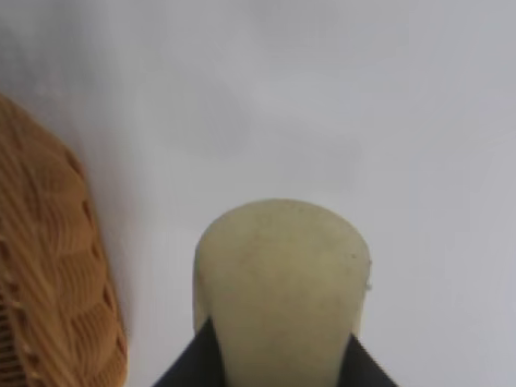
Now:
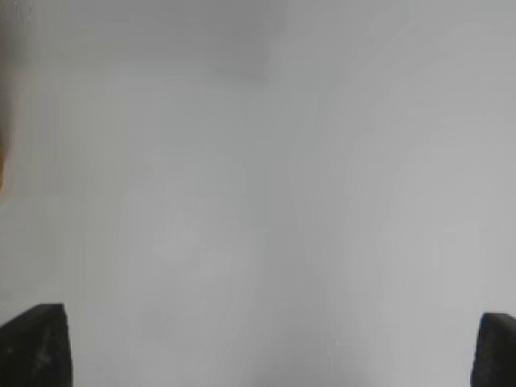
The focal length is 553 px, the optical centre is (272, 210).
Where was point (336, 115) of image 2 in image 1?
[479, 283]
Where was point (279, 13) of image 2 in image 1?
[398, 182]
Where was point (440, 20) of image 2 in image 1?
out of view
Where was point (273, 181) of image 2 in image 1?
[413, 366]
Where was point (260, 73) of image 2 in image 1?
[383, 246]
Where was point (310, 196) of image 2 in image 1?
[460, 381]
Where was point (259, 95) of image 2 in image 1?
[384, 270]
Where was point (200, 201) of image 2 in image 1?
out of view
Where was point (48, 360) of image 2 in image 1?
on the gripper
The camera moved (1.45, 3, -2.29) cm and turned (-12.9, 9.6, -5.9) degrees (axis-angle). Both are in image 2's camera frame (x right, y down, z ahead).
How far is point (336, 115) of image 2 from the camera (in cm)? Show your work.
In image 1: (479, 283)
Lens distortion: small
With the camera's turn undone = (479, 283) rotated by (12.9, -9.6, 5.9) degrees = (376, 173)
Shift in y = 173 - 115 = 58 px
Pixels from centre = 173 - 210 = -37 px
Depth = (focal length * move down - pixels from centre * move ahead) / shift = (553 * 3 - (-37) * (-2.29)) / 58 = (1659 - 84.73) / 58 = 1574.27 / 58 = 27.1 cm
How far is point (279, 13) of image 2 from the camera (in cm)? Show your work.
In image 1: (398, 182)
Lens distortion: small
With the camera's turn undone = (398, 182) rotated by (12.9, -9.6, 5.9) degrees = (314, 64)
Shift in y = 64 - 13 = 51 px
Pixels from centre = 64 - 210 = -146 px
Depth = (focal length * move down - pixels from centre * move ahead) / shift = (553 * 3 - (-146) * (-2.29)) / 51 = (1659 - 334.34) / 51 = 1324.66 / 51 = 26.0 cm
